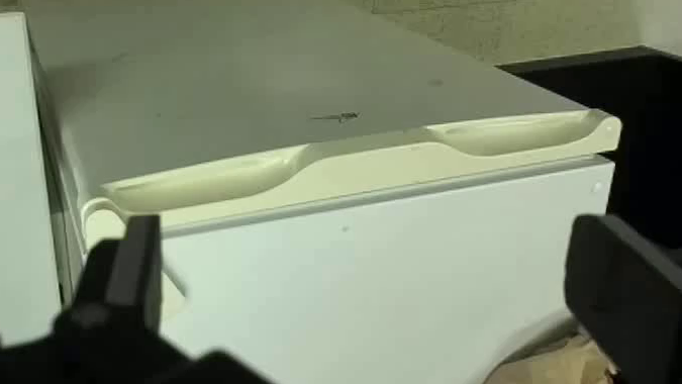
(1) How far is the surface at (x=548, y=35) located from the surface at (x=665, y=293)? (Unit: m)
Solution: They're about 1.569 m apart.
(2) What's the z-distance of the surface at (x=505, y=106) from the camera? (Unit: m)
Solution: Looks like 0.701 m.
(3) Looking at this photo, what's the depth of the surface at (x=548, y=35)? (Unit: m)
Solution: 1.624 m, roughly.
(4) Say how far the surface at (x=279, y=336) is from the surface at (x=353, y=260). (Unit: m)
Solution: It comes to 0.093 m.
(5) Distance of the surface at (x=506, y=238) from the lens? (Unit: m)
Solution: 0.715 m from the camera.
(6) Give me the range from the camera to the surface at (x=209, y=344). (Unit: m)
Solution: About 0.629 m.
